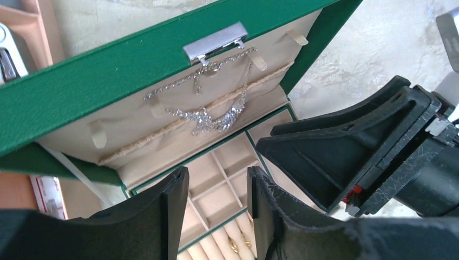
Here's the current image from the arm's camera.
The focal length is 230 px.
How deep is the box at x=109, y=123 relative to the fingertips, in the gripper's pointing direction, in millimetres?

The along-axis distance from the fingertips to the box at x=109, y=123 works out to 28 millimetres.

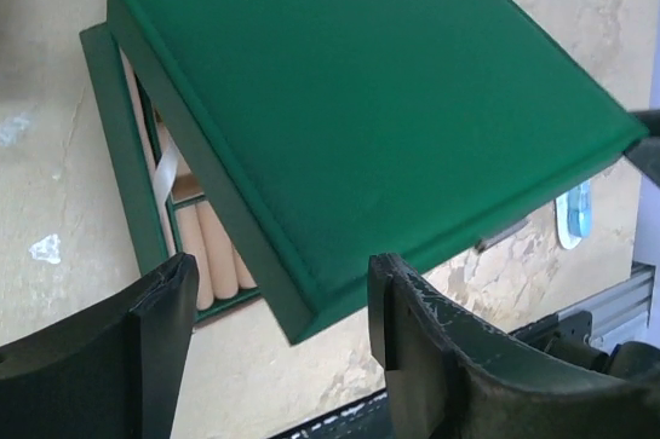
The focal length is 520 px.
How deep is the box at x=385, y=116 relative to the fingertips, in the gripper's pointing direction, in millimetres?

The along-axis distance from the fingertips to the box at x=385, y=116 works out to 82 millimetres.

